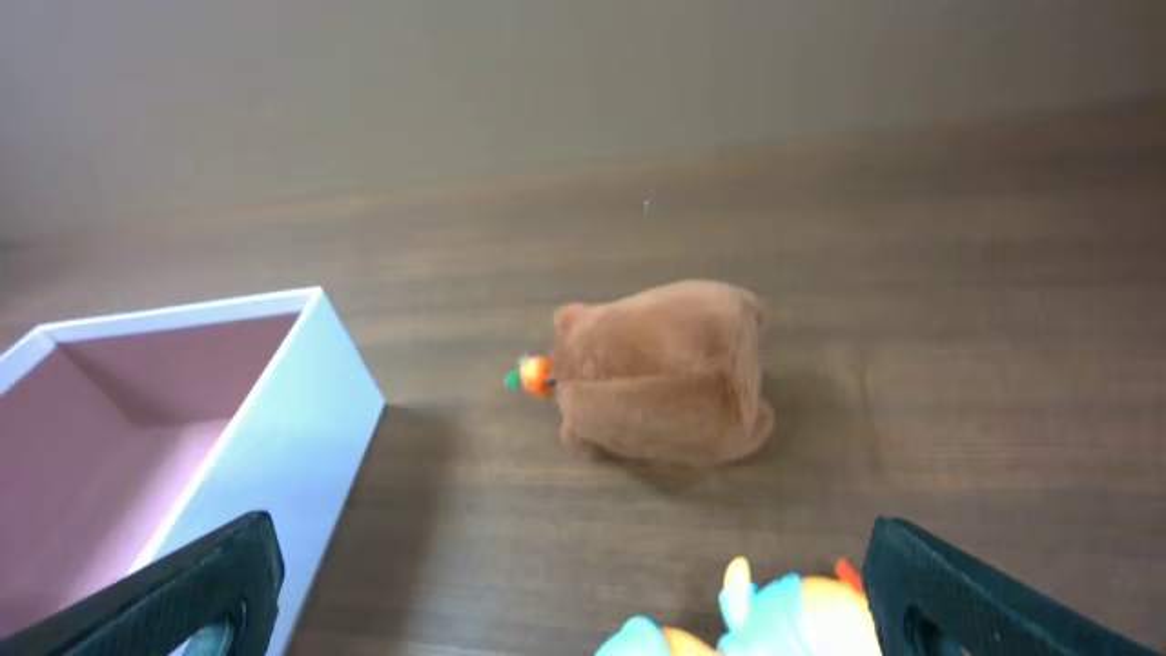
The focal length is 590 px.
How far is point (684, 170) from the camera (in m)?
0.557
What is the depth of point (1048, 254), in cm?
37.1
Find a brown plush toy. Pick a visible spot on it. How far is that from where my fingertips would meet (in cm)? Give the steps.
Where the fingertips would meet: pixel (576, 543), depth ≈ 9.5 cm
Brown plush toy: pixel (653, 363), depth ≈ 24.2 cm
Ahead = object depth - fingertip depth = 24.2 - 9.5 = 14.7 cm
Right of the fingertips ≈ 3.1 cm
Down from the fingertips ≈ -2.0 cm
Straight-line distance = √(ahead² + right² + down²) = √(14.7² + 3.1² + (-2.0)²) = 15.2 cm
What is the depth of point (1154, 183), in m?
0.409
